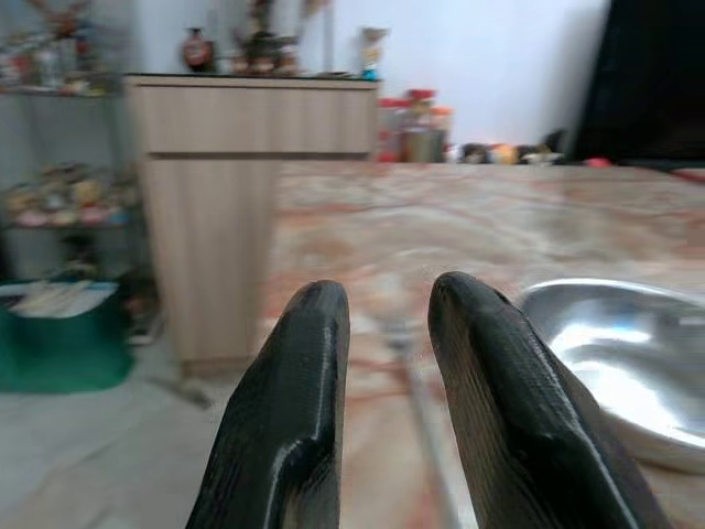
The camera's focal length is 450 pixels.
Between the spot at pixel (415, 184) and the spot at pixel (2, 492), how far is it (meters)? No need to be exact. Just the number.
1.11

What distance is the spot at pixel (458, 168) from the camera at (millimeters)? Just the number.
947

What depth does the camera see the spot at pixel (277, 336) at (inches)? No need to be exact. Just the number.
3

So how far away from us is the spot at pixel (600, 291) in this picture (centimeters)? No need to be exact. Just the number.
33

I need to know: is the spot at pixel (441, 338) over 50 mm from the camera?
yes

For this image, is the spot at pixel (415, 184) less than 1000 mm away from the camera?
yes

